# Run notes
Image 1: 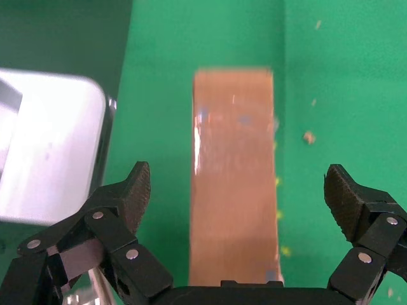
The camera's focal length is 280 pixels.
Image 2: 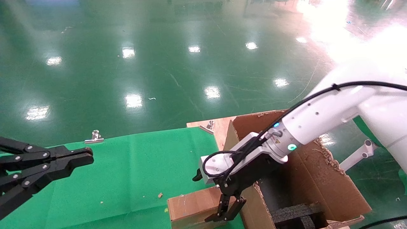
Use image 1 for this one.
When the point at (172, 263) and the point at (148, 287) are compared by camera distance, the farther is the point at (172, 263).
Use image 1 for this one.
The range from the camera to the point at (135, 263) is seventy-nine millimetres.
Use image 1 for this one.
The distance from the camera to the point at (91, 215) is one hundred three millimetres.
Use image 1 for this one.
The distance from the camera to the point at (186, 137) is three hundred fifty-four millimetres.
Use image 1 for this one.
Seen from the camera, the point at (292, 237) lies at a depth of three hundred thirty-one millimetres.
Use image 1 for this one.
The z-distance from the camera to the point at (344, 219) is one hundred twenty-five millimetres.
